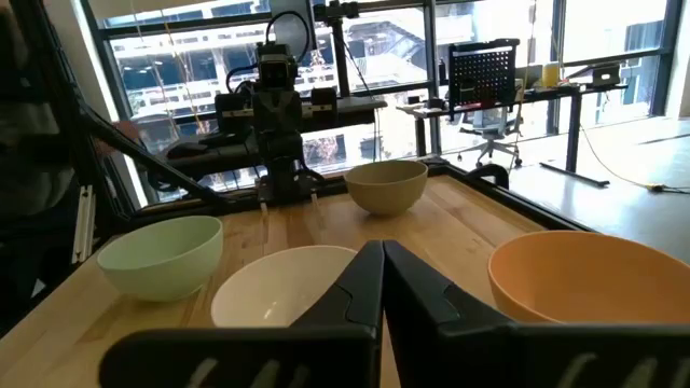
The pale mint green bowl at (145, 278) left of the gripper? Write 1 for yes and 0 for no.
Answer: 1
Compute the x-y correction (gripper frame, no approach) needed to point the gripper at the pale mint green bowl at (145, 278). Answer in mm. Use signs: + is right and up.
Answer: [-256, -181]
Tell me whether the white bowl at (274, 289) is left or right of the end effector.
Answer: left
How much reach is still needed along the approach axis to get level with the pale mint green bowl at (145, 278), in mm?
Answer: 253
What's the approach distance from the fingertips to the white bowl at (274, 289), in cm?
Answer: 24.2
